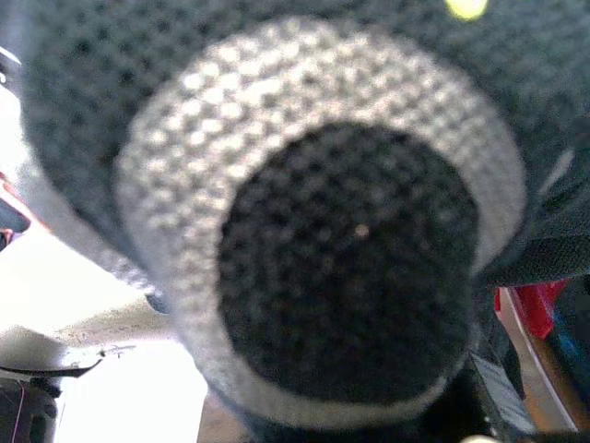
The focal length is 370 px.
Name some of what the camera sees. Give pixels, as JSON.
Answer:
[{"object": "grey ring", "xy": [322, 212]}]

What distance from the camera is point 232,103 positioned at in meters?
0.06

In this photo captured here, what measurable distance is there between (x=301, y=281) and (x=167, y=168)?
1.24 inches

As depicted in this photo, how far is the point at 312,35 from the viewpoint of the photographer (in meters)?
0.06

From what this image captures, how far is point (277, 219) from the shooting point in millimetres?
66

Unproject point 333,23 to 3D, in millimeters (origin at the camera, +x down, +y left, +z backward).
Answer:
(-31, -6, -60)

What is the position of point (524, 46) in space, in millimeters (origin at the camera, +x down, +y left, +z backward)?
(-29, -39, -63)

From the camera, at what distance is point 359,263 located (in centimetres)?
6.9

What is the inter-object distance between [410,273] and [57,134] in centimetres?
6.8

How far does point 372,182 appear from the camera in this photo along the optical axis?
2.56 inches

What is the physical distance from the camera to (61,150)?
64 millimetres

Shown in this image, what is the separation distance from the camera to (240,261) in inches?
2.69

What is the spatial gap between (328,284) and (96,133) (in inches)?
1.91

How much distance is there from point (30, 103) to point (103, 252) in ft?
0.10

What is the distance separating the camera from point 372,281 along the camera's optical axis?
0.07m
